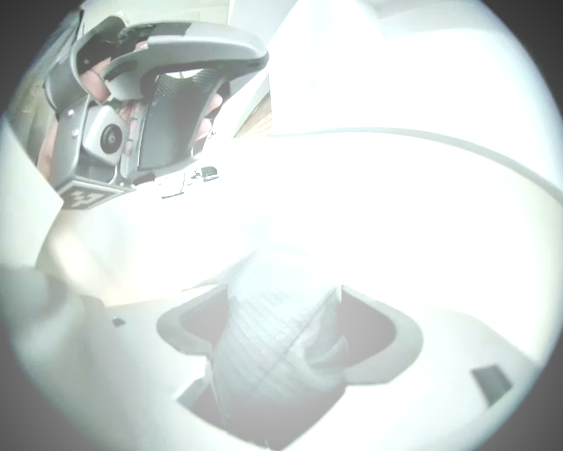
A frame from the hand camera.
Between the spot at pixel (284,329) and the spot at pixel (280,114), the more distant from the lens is the spot at pixel (280,114).
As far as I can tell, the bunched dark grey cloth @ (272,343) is 0.06 m from the camera.
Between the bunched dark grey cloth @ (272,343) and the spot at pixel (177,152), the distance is 0.14 m.
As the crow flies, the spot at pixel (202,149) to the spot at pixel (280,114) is 0.45 m.
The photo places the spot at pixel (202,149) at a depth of 0.09 m.
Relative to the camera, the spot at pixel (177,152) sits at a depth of 0.08 m.
